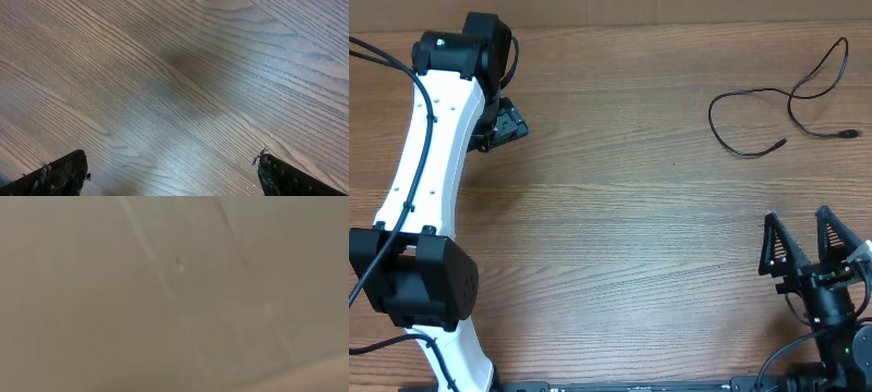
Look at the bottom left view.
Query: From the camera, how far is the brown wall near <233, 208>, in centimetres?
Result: Approximately 62.0 cm.
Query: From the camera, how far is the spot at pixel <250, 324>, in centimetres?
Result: Approximately 67.2 cm.
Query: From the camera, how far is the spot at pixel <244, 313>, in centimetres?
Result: Approximately 67.0 cm.
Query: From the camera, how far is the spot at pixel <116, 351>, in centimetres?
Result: Approximately 78.3 cm.
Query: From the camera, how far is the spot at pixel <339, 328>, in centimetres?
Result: Approximately 62.4 cm.
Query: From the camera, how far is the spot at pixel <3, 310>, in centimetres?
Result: Approximately 84.7 cm.
